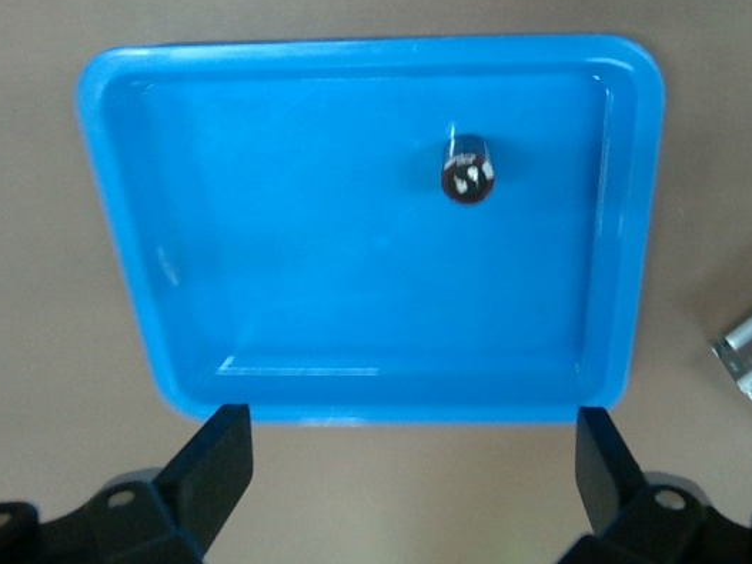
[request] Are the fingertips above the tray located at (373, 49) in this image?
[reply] No.
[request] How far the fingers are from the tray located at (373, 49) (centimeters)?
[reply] 20.9 cm.
